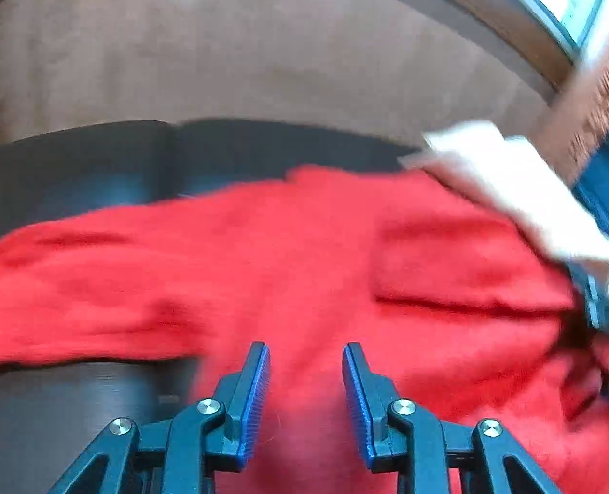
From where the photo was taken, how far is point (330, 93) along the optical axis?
54.1 centimetres

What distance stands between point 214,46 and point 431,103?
1.518 feet

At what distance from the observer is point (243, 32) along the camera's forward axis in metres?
0.428

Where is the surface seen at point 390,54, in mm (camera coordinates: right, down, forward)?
(168, -385, 476)

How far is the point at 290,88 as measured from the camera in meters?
0.529

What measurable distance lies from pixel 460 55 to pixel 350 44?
0.242 m

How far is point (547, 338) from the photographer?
5.98 inches

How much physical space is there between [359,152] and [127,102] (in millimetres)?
501

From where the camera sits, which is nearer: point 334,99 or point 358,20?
point 358,20

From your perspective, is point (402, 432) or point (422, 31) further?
point (422, 31)

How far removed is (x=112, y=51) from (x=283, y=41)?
34.5 centimetres

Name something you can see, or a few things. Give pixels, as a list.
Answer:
- dark counter [46, 204]

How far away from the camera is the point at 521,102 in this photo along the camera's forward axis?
0.526 meters

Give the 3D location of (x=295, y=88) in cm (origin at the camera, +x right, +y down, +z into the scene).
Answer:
(-1.8, -31.6, 52.9)

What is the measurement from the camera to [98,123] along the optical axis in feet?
1.660

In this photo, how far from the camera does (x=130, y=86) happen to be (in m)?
0.466

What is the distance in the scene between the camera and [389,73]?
20.00 inches

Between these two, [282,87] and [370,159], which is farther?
[282,87]
